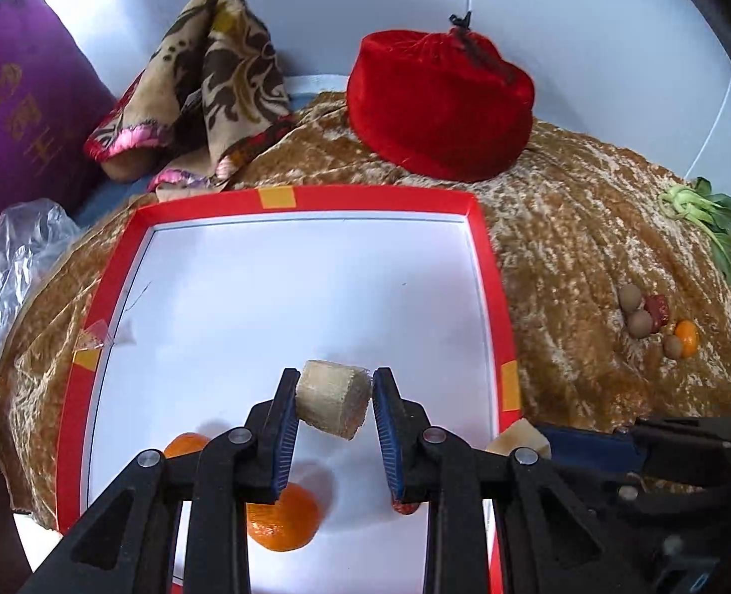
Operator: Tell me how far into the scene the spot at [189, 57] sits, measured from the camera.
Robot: I'd estimate 16.0 centimetres.
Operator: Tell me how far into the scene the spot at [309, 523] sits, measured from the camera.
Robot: I'd estimate 10.8 centimetres.
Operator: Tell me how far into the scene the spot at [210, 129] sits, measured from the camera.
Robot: I'd estimate 19.5 centimetres.
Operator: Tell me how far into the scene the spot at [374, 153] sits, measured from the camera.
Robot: I'd estimate 24.5 centimetres.
